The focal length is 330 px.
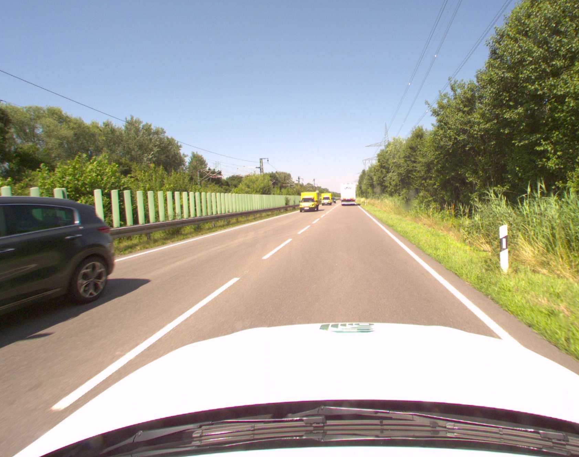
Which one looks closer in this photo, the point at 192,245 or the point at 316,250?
the point at 316,250

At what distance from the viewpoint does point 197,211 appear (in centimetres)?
1775

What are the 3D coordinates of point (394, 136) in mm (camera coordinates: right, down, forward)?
(11349, -9689, 34043)

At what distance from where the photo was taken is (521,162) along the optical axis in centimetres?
1076

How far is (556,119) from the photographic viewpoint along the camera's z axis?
28.8ft

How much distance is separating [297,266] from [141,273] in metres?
3.05

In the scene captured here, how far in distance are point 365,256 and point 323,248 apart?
1862 millimetres

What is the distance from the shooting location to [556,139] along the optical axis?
870cm

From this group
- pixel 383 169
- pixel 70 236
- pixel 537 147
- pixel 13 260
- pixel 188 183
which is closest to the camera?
pixel 13 260

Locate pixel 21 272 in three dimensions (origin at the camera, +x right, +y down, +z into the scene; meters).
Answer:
(-3.12, 0.48, 4.61)

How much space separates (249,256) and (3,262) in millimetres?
5311

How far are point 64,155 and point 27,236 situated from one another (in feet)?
203

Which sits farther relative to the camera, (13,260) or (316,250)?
(316,250)

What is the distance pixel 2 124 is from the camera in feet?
143

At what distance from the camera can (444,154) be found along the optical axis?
60.9 ft

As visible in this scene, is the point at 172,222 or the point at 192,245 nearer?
the point at 192,245

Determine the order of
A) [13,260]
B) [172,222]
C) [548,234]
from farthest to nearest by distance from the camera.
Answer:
[172,222] > [548,234] > [13,260]

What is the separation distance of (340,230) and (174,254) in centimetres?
768

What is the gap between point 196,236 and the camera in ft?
50.2

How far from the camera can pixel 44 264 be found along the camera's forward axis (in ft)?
16.5

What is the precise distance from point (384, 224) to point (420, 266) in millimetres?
11271

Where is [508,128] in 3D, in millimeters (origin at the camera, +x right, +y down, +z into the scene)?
(8415, -3767, 11444)

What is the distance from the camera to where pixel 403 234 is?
493 inches
